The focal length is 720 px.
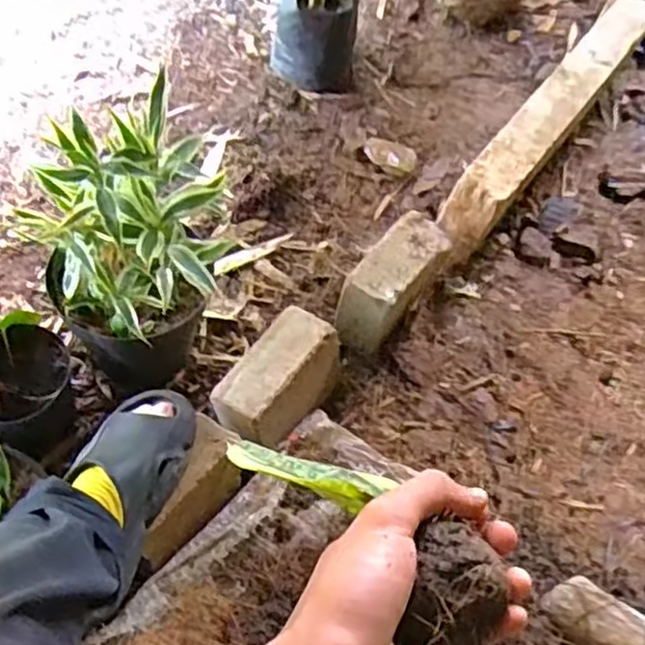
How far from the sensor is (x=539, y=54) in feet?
5.233

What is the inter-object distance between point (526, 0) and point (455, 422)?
3.538ft

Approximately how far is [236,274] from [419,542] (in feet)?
2.972

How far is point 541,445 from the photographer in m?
1.086

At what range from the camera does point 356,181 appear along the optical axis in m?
1.347

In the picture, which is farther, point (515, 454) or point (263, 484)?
point (515, 454)

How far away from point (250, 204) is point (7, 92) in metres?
0.529

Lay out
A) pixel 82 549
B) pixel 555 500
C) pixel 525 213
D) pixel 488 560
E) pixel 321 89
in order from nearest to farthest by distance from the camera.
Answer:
1. pixel 488 560
2. pixel 82 549
3. pixel 555 500
4. pixel 525 213
5. pixel 321 89

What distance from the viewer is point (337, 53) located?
141.0 cm

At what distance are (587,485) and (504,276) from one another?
14.68 inches

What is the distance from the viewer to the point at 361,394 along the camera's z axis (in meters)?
1.074

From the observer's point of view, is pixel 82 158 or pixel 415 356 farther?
pixel 415 356

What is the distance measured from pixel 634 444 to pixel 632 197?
494 millimetres

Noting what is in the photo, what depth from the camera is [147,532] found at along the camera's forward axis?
788 mm

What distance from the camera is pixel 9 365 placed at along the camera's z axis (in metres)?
0.955

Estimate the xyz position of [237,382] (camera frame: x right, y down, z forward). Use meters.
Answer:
(-0.112, 0.079, 0.926)

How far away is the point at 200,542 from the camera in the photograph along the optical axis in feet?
2.843

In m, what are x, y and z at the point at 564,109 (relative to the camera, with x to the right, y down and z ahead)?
(0.388, -0.340, 1.264)

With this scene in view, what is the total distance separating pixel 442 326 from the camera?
115.5cm

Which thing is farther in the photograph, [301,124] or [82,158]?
[301,124]

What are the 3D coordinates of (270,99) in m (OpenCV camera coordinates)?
(-0.104, -0.417, 1.411)

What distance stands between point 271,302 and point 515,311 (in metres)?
0.397

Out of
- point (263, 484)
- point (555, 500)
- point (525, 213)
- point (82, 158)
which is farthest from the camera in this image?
point (525, 213)
